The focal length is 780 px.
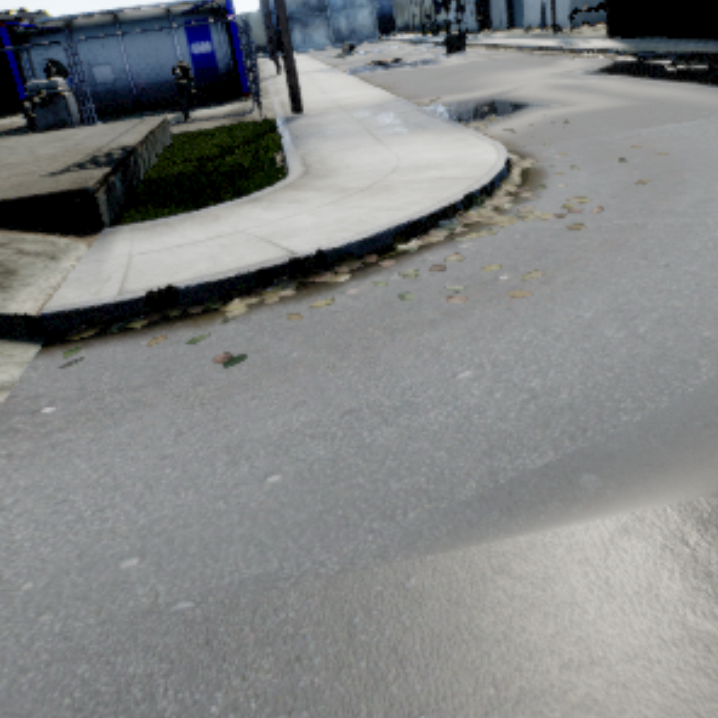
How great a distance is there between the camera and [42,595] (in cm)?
336

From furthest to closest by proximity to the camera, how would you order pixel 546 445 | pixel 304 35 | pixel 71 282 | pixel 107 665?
pixel 304 35 → pixel 71 282 → pixel 546 445 → pixel 107 665

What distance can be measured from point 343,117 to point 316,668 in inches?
587

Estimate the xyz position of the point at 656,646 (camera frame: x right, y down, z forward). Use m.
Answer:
(1.01, 0.97, 2.55)

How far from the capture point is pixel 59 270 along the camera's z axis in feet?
24.8

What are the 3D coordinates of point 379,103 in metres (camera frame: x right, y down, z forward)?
(0.53, -5.93, 18.06)

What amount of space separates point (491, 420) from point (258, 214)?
5.33 meters

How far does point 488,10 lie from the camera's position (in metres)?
48.4

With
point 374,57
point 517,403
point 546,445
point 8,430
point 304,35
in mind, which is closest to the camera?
point 546,445

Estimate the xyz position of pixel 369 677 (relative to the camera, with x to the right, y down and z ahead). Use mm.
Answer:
(44, 1091, 2644)

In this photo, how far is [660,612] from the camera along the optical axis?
2.69m

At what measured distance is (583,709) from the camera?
7.80ft

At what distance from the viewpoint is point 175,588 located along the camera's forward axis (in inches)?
128

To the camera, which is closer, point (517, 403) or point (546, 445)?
point (546, 445)

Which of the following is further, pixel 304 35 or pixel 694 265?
pixel 304 35

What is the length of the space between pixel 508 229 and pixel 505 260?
1011 mm

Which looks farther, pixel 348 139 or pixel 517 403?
pixel 348 139

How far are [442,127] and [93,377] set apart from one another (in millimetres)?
9161

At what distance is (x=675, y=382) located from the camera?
4.21 m

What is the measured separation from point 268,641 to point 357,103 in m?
17.4

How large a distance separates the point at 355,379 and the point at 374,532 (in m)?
1.61

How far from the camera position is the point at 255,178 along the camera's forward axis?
11.2 metres

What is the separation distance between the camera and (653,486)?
3.37 m
